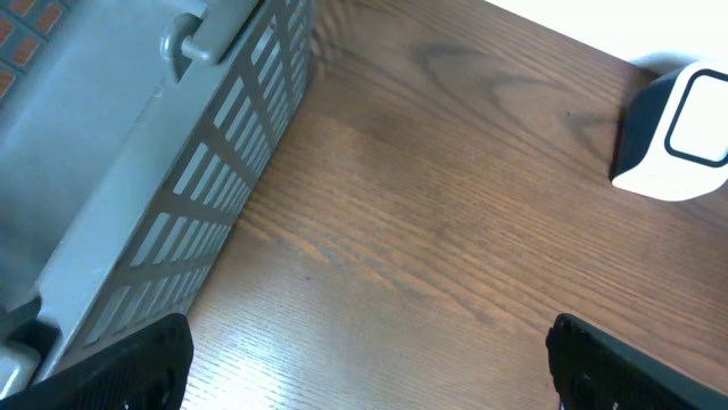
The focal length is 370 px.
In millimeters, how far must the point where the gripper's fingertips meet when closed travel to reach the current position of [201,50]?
134

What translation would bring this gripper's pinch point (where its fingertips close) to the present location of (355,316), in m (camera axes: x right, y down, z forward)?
(-0.011, 0.078, 0.279)

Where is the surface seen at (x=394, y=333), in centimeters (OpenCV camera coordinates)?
(2.7, 12.9, 37.5)

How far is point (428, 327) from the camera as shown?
1.244ft

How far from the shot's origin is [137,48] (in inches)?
15.18

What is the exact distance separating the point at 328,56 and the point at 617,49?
0.341 metres

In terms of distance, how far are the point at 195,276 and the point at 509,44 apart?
414mm

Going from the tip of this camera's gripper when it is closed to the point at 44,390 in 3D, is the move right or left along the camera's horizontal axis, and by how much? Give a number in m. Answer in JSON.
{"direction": "left", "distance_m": 0.054}

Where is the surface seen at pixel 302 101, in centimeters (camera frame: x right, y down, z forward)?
(-7.0, -11.2, 39.9)

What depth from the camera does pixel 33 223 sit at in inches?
13.87

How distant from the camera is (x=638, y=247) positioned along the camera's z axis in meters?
0.412

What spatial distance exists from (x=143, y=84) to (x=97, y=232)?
0.988 ft

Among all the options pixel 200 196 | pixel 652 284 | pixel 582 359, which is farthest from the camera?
pixel 652 284

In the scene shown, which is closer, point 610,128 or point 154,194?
point 154,194

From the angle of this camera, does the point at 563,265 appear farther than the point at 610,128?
No

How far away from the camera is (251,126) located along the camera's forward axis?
0.805ft

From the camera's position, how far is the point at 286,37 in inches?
8.92

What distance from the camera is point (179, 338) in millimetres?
93

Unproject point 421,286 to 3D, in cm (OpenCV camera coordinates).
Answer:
(5.6, 8.4, 38.4)

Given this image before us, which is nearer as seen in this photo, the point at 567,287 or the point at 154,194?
the point at 154,194

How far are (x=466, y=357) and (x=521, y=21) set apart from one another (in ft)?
1.276

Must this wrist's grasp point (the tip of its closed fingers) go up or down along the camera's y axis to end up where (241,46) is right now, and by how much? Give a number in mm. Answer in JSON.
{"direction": "up", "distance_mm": 106}

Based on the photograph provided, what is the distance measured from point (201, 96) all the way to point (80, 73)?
0.327 m

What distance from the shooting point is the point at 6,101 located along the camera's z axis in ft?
1.158

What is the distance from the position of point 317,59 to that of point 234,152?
0.711ft

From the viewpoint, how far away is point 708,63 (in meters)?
0.345

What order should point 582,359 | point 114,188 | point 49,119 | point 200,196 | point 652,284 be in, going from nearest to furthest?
point 582,359 → point 114,188 → point 200,196 → point 49,119 → point 652,284
